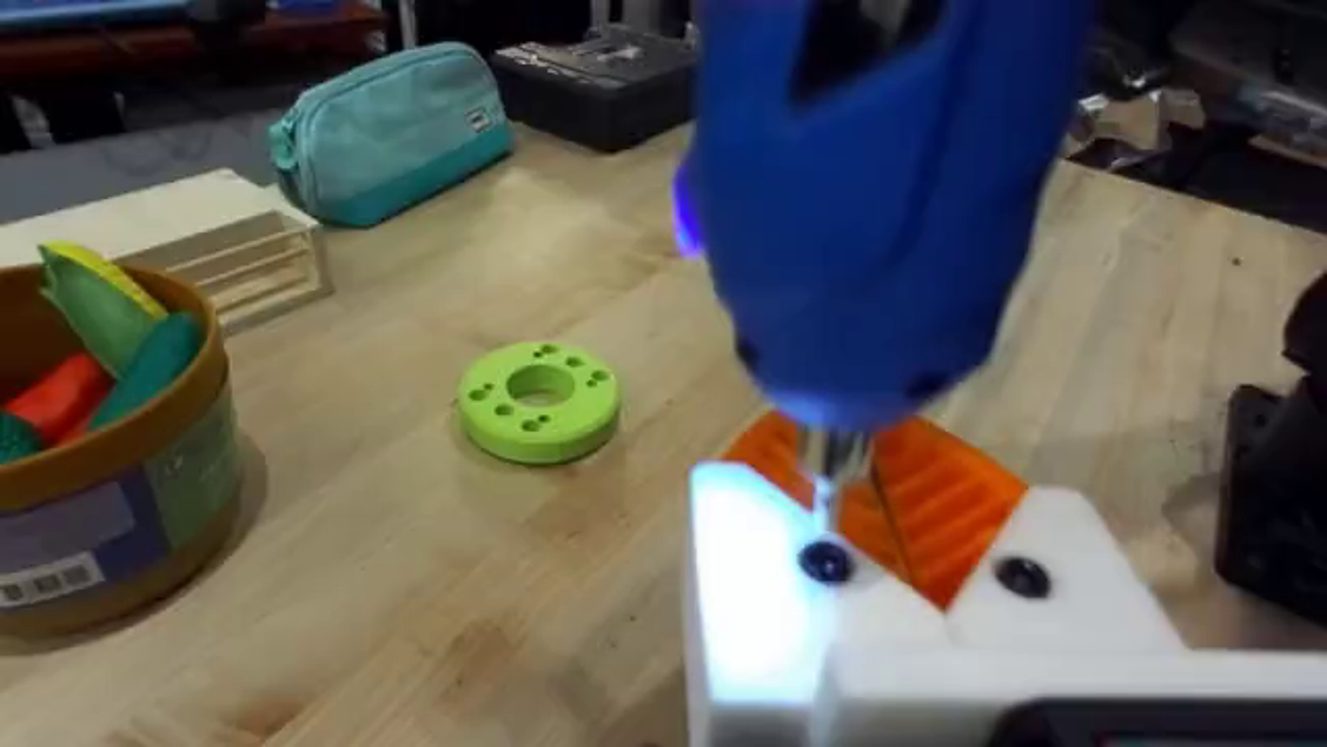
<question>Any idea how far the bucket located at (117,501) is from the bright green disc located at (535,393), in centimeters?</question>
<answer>21 cm</answer>
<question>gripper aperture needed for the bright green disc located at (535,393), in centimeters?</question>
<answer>8 cm</answer>
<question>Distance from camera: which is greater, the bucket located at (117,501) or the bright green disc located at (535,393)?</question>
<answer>The bright green disc</answer>
